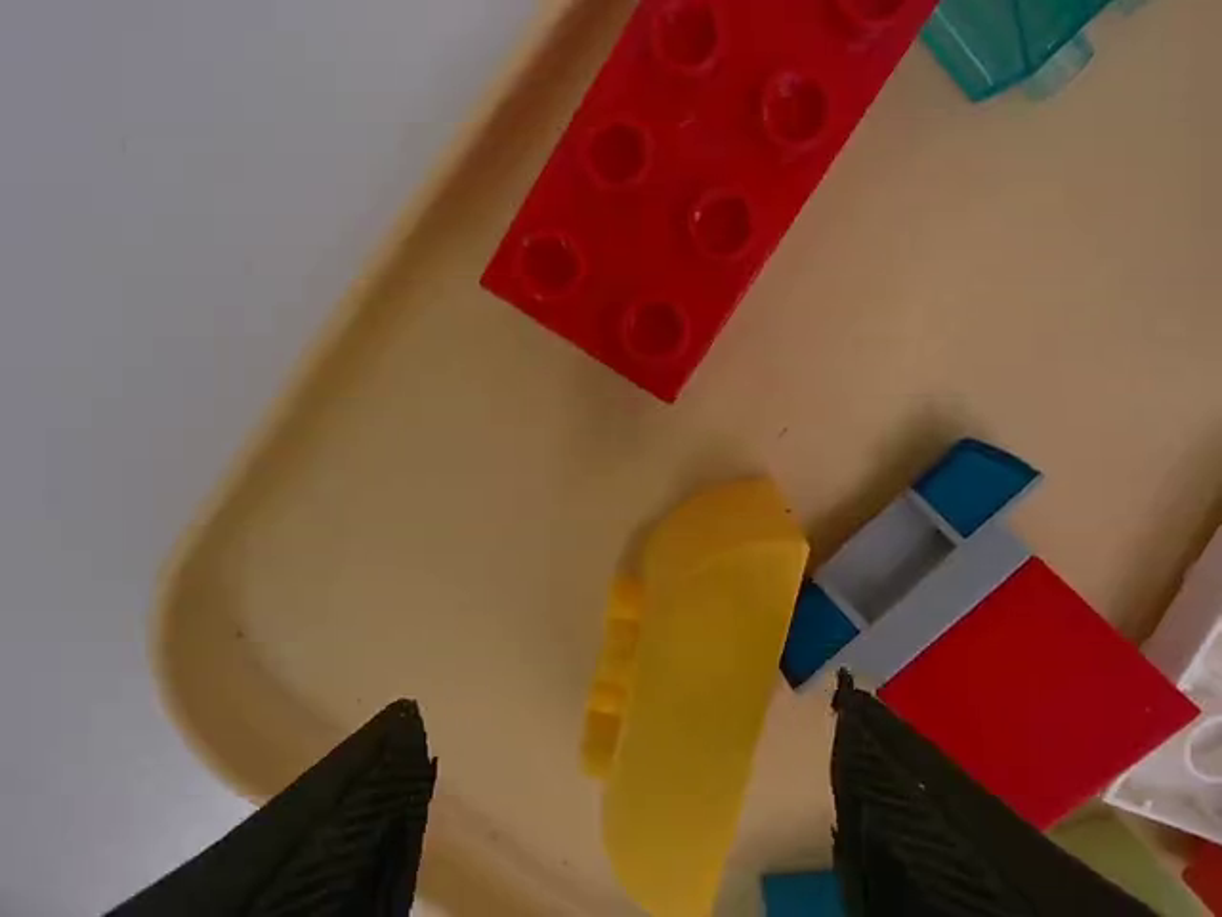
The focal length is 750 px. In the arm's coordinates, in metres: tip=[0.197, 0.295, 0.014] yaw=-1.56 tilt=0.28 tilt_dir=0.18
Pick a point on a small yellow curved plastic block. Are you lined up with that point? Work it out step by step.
Small yellow curved plastic block: at (684, 682)
Spot straight below the gripper: (634, 698)
Gap right in the image ≈ 0.007 m
Gap up in the image ≈ 0.003 m
Image right, in the arm's axes = (cos(yaw), sin(yaw)) = (cos(-1.56), sin(-1.56)) = (0.011, -1.000)
Image up, in the arm's axes = (-sin(yaw), cos(yaw)) = (1.000, 0.011)
Move = gap right × image right + gap up × image up = 0.007 × (0.011, -1.000) + 0.003 × (1.000, 0.011) = (0.003, -0.007) m
Target = tip + move = (0.197, 0.295) + (0.003, -0.007) = (0.200, 0.288) m
Length of the move = √(0.003² + (-0.007)²) = 0.008 m
Lined up (within 0.02 m)? 0.008 < 0.02, so yes
